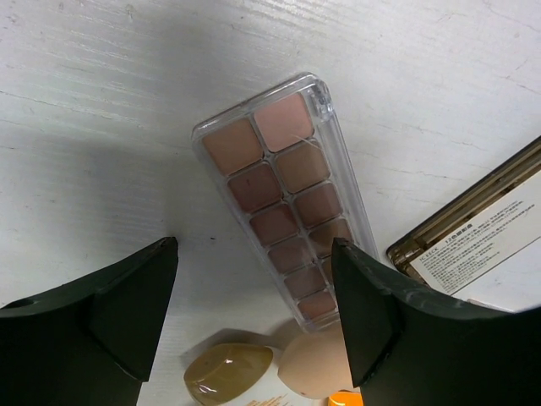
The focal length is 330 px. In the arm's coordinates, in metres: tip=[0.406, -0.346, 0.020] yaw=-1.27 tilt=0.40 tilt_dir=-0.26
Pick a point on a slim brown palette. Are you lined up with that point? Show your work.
Slim brown palette: pixel (283, 212)
Where the gripper would land: (250, 236)
Offset right in the picture ≈ 0.015 m
Offset up in the picture ≈ 0.012 m
Picture right, in the arm's axes = (cos(yaw), sin(yaw)) = (cos(-1.27), sin(-1.27)) = (0.296, -0.955)
Picture up, in the arm's axes = (-sin(yaw), cos(yaw)) = (0.955, 0.296)
Move = offset right × picture right + offset up × picture up = 0.015 × (0.296, -0.955) + 0.012 × (0.955, 0.296) = (0.016, -0.011) m
Goal = tip + move = (0.406, -0.346) + (0.016, -0.011) = (0.422, -0.357) m
Length of the move = √(0.016² + (-0.011)²) = 0.019 m
Lined up (within 0.02 m)? 0.019 < 0.02, so yes
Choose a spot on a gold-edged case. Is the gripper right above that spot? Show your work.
Gold-edged case: pixel (482, 245)
Where the gripper would land: (250, 236)
Offset right in the picture ≈ 0.120 m
Offset up in the picture ≈ -0.015 m
Picture right, in the arm's axes = (cos(yaw), sin(yaw)) = (cos(-1.27), sin(-1.27)) = (0.296, -0.955)
Picture up, in the arm's axes = (-sin(yaw), cos(yaw)) = (0.955, 0.296)
Move = offset right × picture right + offset up × picture up = 0.120 × (0.296, -0.955) + (-0.015) × (0.955, 0.296) = (0.021, -0.119) m
Goal = tip + move = (0.406, -0.346) + (0.021, -0.119) = (0.427, -0.465) m
Length of the move = √(0.021² + (-0.119)²) = 0.121 m
Lined up (within 0.02 m)? 0.121 ≥ 0.02, so no
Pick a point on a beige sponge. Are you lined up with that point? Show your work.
Beige sponge: pixel (317, 364)
Where the gripper would land: (250, 236)
Offset right in the picture ≈ 0.028 m
Offset up in the picture ≈ -0.066 m
Picture right, in the arm's axes = (cos(yaw), sin(yaw)) = (cos(-1.27), sin(-1.27)) = (0.296, -0.955)
Picture up, in the arm's axes = (-sin(yaw), cos(yaw)) = (0.955, 0.296)
Move = offset right × picture right + offset up × picture up = 0.028 × (0.296, -0.955) + (-0.066) × (0.955, 0.296) = (-0.055, -0.046) m
Goal = tip + move = (0.406, -0.346) + (-0.055, -0.046) = (0.351, -0.392) m
Length of the move = √((-0.055)² + (-0.046)²) = 0.072 m
Lined up (within 0.02 m)? 0.072 ≥ 0.02, so no
